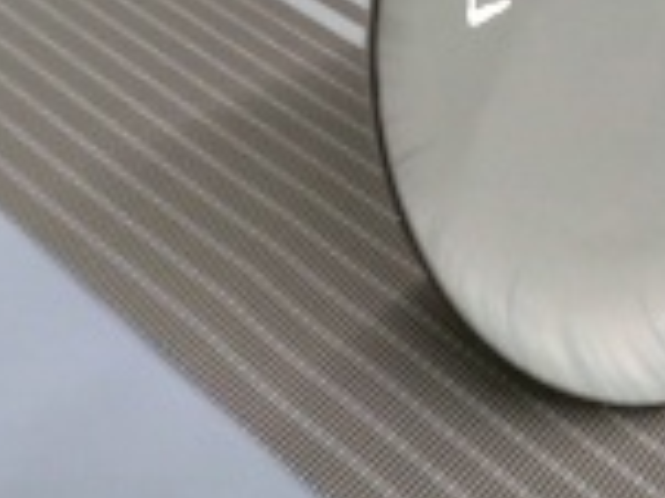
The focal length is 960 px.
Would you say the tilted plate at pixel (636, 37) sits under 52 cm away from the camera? Yes
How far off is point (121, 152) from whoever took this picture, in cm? 29.8 cm.
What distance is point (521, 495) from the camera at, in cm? 23.9 cm or so.
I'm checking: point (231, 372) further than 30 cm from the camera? No
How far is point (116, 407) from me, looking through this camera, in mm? 235 mm, roughly.
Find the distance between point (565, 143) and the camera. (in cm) Point (565, 143) sits about 26.4 cm away.
